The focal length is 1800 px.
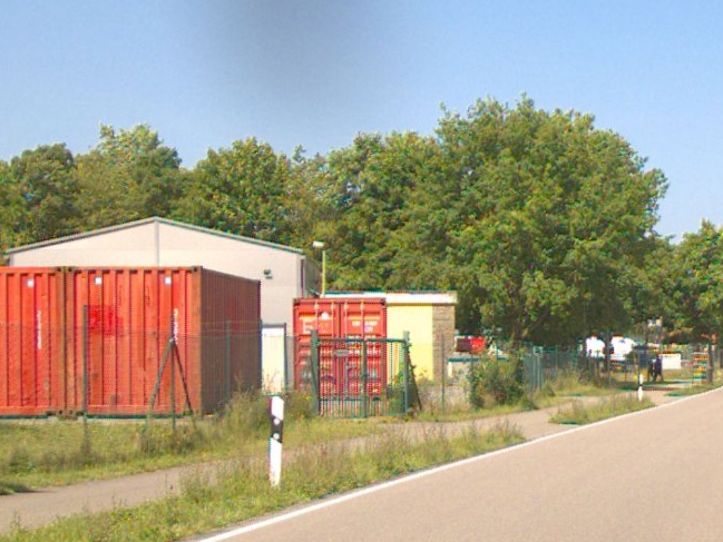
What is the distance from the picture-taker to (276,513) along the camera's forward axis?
59.2ft

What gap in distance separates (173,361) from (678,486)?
13862mm

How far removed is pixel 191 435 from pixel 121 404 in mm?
5839

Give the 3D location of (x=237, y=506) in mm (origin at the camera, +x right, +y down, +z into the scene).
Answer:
(-1214, 2225, 18053)

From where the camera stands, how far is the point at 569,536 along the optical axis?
15447 mm

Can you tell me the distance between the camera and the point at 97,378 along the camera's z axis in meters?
33.5

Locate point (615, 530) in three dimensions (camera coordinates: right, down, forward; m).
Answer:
(2.28, 2.23, 16.01)

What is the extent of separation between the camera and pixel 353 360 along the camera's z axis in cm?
4794

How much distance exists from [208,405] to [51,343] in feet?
9.80

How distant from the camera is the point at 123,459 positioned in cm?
2531

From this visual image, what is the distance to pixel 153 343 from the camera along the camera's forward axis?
3343 centimetres

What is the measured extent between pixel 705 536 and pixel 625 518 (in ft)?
6.61

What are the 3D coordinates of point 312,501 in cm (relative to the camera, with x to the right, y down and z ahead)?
(-52, 237, 1961)

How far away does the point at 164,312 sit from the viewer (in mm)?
33480

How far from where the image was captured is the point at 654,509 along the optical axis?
18269 mm

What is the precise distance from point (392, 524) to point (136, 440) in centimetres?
1105

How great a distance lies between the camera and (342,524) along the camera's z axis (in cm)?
1657
